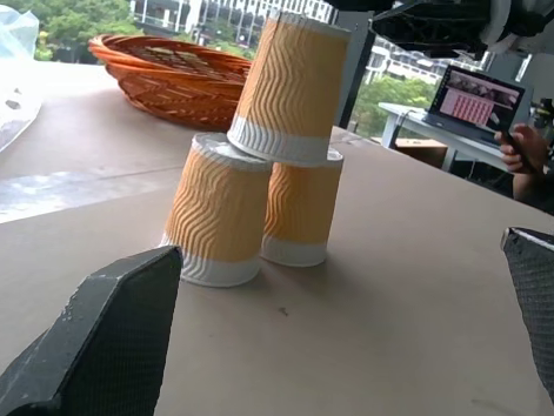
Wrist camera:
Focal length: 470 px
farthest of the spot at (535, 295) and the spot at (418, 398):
The spot at (418, 398).
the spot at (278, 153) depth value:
11.8 inches.
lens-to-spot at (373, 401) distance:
9.4 inches.
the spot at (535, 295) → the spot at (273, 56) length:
9.5 inches.
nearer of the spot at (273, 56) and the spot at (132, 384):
The spot at (132, 384).
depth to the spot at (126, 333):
2.9 inches.
